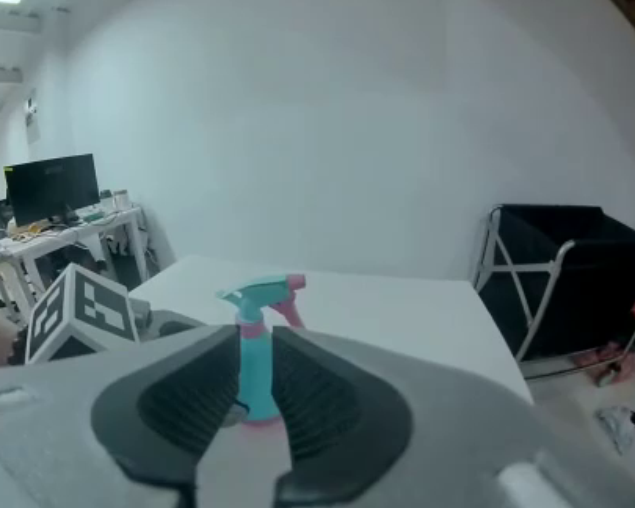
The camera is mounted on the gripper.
what is distance between the point at 173,242 and the point at 116,207
Use meters. Return JSON. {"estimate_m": 0.47}
What's the depth of the point at 157,69 in this frame (meters)? Return JSON. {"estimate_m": 0.96}
How far is the point at 141,237 away from the point at 157,69 (meters)? Return JSON. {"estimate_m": 1.21}
If I'm looking through this camera, how far away is the point at 116,207 (meters)? Return JSON. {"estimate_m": 1.18}
Estimate, in the real 3D scene, the distance from the point at 300,209 to the point at 359,264. Use meters. Return JSON. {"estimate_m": 0.45}
How far away does the point at 173,242 sit from the point where this was shot (meters)? Return JSON. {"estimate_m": 1.50}
How far does the point at 119,234 lie from the point of view of this shot (meters)? Return JSON. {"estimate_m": 1.31}
